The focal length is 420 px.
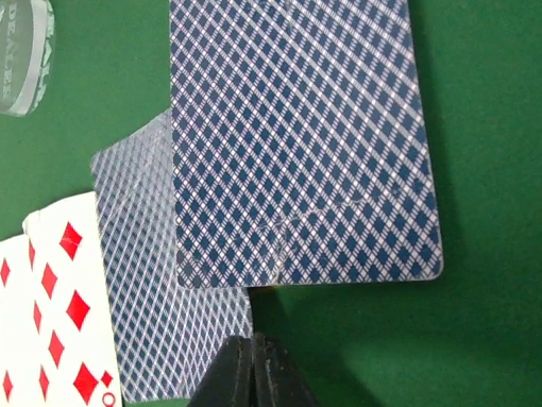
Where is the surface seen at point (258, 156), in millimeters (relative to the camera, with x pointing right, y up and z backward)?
(-3, 11, -102)

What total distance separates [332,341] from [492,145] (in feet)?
0.169

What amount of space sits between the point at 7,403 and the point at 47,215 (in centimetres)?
9.5

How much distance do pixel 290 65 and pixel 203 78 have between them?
0.027 metres

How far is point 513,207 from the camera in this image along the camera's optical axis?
74mm

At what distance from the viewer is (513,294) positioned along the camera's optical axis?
0.073m

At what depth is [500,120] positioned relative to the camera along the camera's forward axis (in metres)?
0.076

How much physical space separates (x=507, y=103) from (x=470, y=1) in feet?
0.069

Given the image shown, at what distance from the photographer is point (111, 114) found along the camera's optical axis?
15.1cm

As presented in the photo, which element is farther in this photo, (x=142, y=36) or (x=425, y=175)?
(x=142, y=36)

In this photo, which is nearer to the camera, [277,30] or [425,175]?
[425,175]

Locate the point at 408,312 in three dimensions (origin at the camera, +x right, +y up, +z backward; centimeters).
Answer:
(2.7, -2.2, -8.3)

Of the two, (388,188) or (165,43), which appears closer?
(388,188)

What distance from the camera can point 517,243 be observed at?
0.073m

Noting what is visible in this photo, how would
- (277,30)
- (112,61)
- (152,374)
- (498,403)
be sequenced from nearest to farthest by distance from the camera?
1. (498,403)
2. (277,30)
3. (152,374)
4. (112,61)

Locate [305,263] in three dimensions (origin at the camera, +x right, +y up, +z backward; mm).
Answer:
(8, -13, -93)

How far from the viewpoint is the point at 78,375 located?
147mm

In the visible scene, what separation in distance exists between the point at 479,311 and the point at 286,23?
0.076m

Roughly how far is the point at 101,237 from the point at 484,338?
12.4 cm

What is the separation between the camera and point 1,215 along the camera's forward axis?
0.211 m

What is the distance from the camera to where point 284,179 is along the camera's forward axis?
0.098 metres

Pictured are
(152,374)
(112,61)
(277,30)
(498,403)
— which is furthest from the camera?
(112,61)

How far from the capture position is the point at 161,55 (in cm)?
13.4
